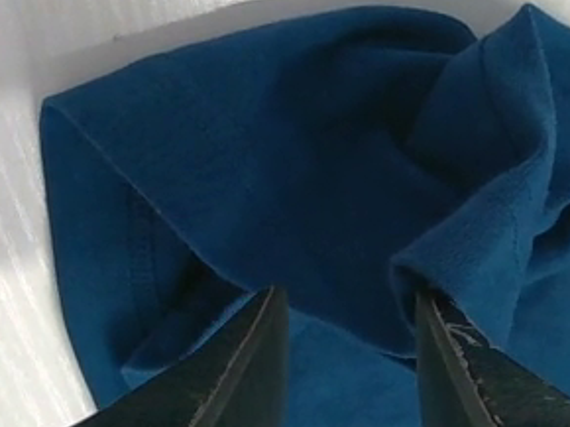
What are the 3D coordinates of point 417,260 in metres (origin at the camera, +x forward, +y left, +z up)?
(0.144, -0.025, -0.009)

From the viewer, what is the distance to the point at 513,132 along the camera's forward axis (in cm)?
16.6

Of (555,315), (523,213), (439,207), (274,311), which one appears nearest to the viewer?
(274,311)

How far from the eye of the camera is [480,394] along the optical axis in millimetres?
90

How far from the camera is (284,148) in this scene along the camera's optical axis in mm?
179

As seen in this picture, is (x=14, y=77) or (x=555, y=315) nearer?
(x=14, y=77)

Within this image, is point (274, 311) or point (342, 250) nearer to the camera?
point (274, 311)

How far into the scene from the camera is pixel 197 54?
0.17 m

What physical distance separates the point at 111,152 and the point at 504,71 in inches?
3.40

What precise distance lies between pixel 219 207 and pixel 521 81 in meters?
0.07

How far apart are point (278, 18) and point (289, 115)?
0.082ft

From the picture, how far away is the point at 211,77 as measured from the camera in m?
0.17

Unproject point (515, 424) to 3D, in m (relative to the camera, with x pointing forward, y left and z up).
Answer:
(0.081, -0.025, -0.023)

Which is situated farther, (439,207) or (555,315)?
(555,315)

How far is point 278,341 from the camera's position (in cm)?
13.1

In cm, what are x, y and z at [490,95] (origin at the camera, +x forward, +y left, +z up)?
(16.9, -4.6, 2.6)

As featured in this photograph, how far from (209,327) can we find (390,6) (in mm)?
90

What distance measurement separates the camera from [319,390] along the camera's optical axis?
0.711 ft

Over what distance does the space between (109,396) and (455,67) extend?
5.00 inches

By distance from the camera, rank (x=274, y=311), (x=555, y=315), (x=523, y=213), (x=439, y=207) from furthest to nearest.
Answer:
(x=555, y=315) → (x=439, y=207) → (x=523, y=213) → (x=274, y=311)

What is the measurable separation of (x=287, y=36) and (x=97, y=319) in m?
0.09

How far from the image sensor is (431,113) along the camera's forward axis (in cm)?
18.2

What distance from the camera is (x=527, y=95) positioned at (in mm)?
164
